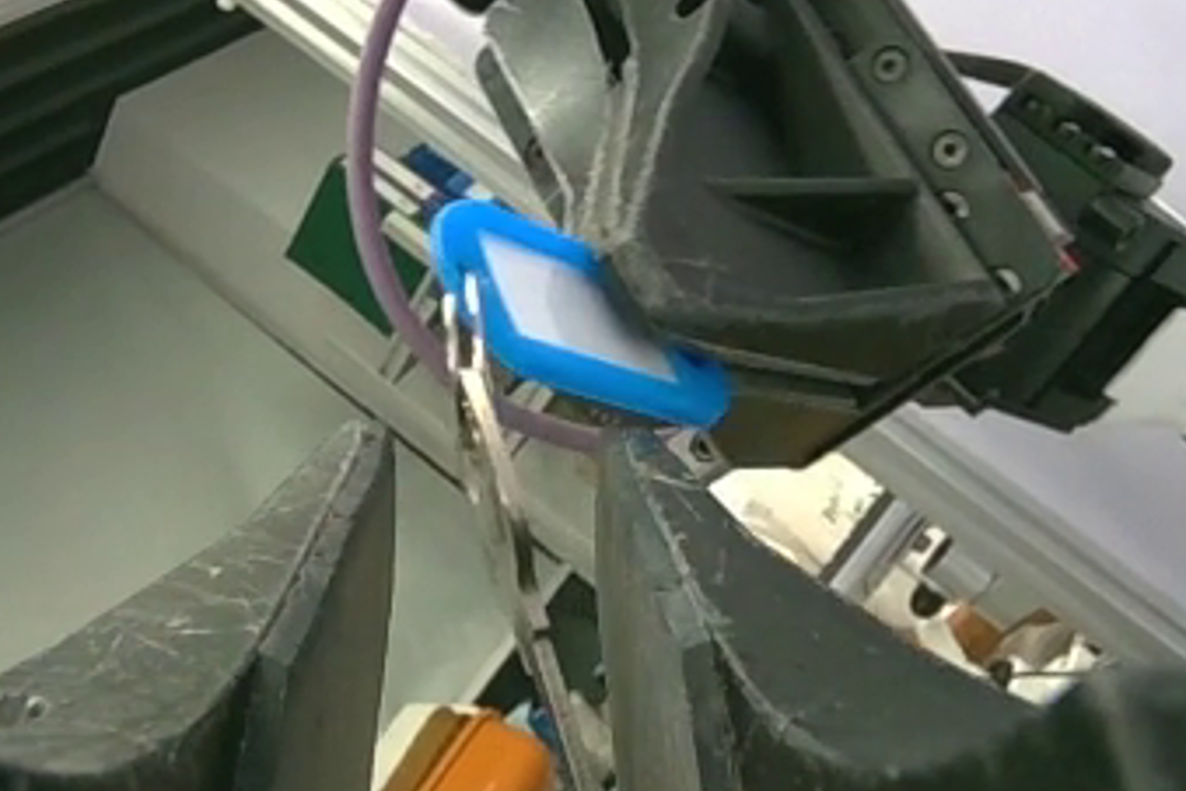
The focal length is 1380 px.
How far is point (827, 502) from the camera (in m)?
1.586
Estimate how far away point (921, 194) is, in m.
0.216
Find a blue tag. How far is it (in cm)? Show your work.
Pixel: (554, 327)
Edges: (442, 213), (679, 426)
Span in the image = sqrt((679 - 442)**2 + (426 - 213)**2) = 319 px
Physical span ~ 3.6 cm
Distance from the camera = focal length * physical span / span in the image = 1380 * 3.6 / 319 = 15.6 cm
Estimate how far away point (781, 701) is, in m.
0.074
